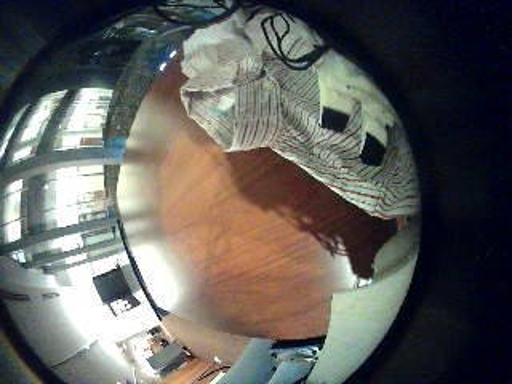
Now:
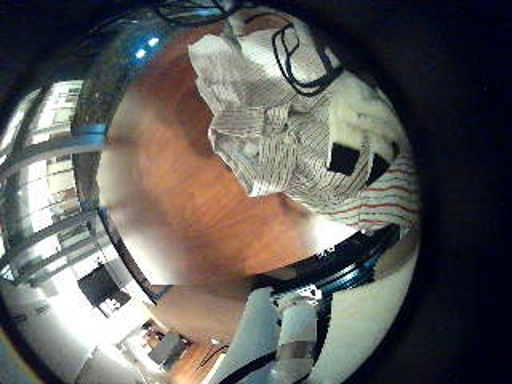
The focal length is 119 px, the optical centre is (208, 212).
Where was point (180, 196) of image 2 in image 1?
[178, 240]
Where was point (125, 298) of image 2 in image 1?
[135, 302]
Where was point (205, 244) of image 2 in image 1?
[202, 295]
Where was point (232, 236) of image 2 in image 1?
[230, 300]
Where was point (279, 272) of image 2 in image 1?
hidden
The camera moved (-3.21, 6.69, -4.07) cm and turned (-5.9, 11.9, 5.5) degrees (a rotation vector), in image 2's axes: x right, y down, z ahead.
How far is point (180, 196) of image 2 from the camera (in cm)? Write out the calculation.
Same point in image 1: (178, 240)
Lens distortion: small
Without the rotation = (178, 240) rotated by (5.9, -11.9, -5.5) degrees = (153, 233)
Parallax in y = 233 - 196 = 37 px
Pixels from centre = 233 - 212 = 21 px
Depth = (focal length × move down - pixels from centre × move ahead) / parallax = (119 × 6.69 - 21 × (-4.07)) / 37 = (796.11 - (-85.47)) / 37 = 881.58 / 37 = 23.8 cm
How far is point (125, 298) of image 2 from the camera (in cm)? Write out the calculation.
Same point in image 1: (135, 302)
Lens distortion: too large to triangulate
Depth ≈ 355.5 cm
